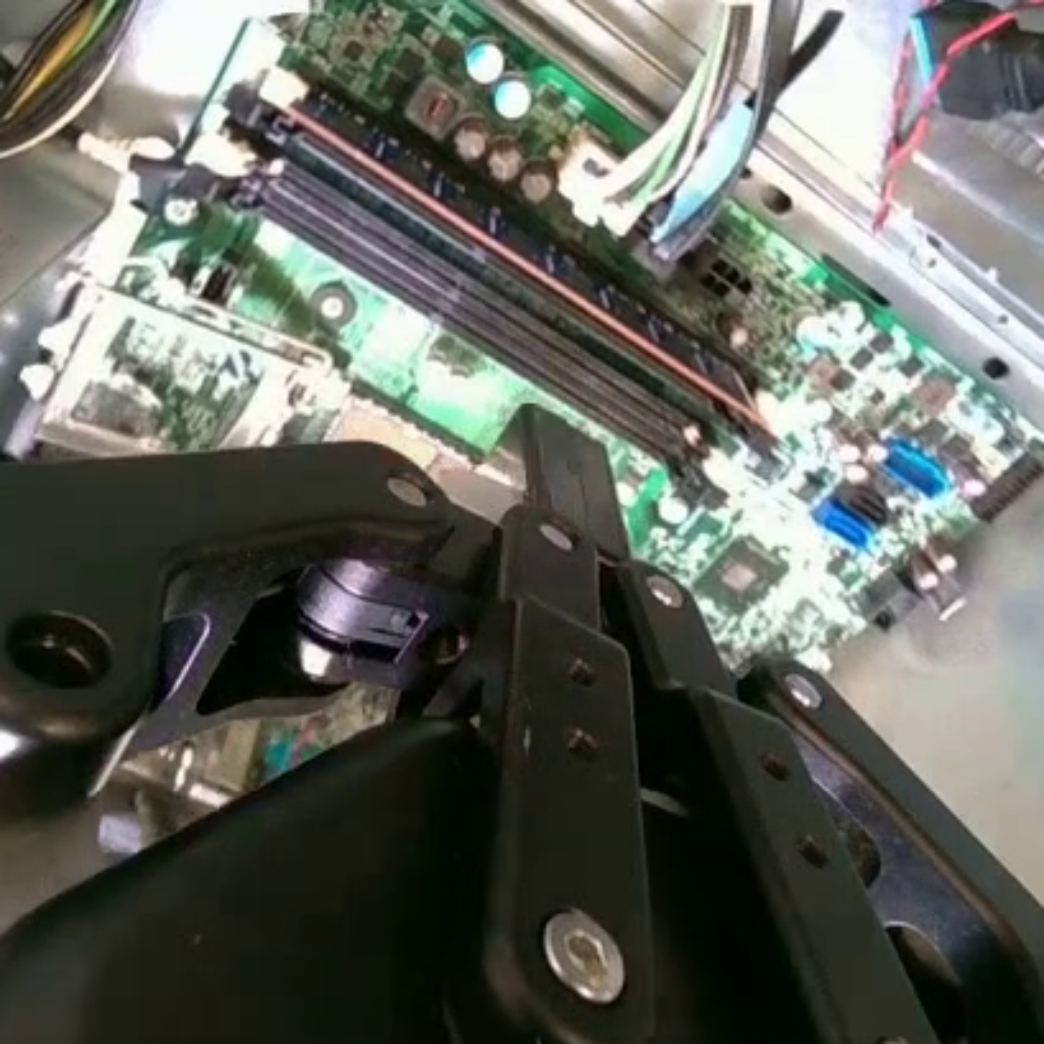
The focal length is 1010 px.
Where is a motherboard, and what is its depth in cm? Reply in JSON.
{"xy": [399, 274], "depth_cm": 25.5}
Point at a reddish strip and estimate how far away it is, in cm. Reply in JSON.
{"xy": [542, 276], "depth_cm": 23.4}
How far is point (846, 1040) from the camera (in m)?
0.06
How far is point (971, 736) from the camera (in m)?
0.28
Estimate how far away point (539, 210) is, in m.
0.25
